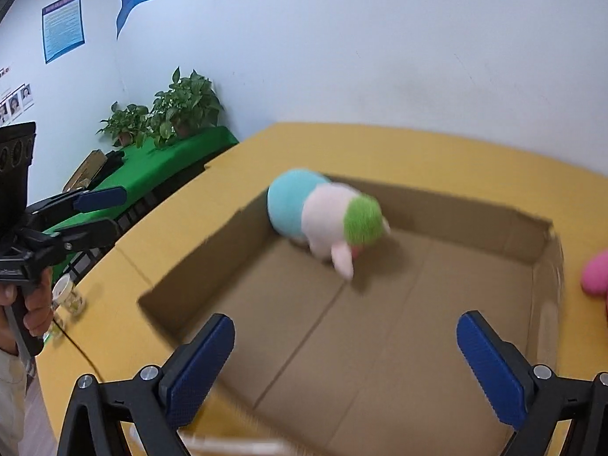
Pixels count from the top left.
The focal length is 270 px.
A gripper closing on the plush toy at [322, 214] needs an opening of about 4.1 inches.
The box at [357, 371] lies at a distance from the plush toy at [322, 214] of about 8.0 inches.
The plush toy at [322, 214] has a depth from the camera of 14.3 inches.
